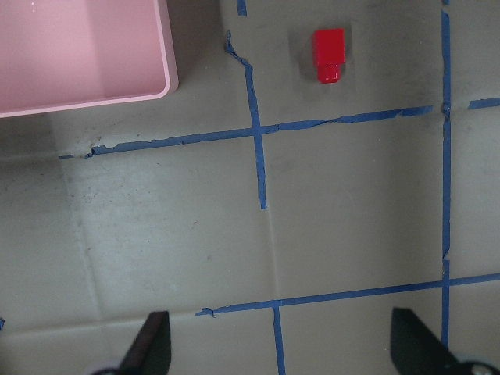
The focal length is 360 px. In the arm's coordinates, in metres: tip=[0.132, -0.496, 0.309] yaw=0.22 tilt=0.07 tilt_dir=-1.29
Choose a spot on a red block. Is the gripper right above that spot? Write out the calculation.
Red block: pixel (329, 42)
Where the gripper would land: (260, 193)
Error right in the image ~ 0.078 m
Error up in the image ~ 0.177 m
Image right, in the arm's axes = (cos(yaw), sin(yaw)) = (cos(0.22), sin(0.22)) = (0.976, 0.218)
Image up, in the arm's axes = (-sin(yaw), cos(yaw)) = (-0.218, 0.976)
Move = error right * image right + error up * image up = 0.078 * (0.976, 0.218) + 0.177 * (-0.218, 0.976) = (0.038, 0.190) m
New position = tip + move = (0.132, -0.496) + (0.038, 0.190) = (0.170, -0.306) m
Length of the move = sqrt(0.038**2 + 0.190**2) = 0.194 m
Lined up (within 0.02 m)? 0.194 >= 0.02, so no
